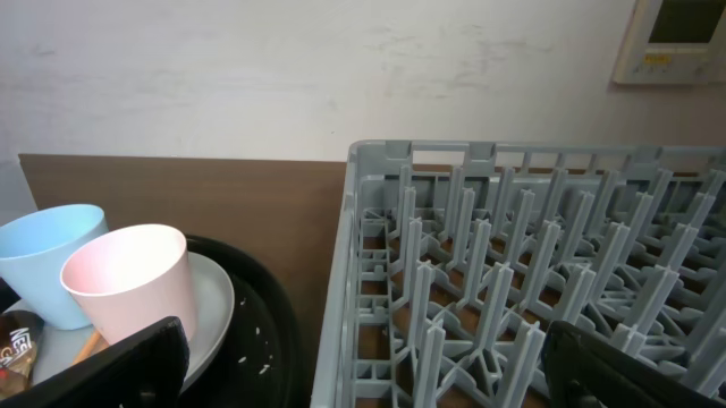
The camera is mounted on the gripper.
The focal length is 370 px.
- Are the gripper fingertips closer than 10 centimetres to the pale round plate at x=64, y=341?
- no
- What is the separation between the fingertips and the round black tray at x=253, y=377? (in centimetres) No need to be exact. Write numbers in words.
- twenty-one centimetres
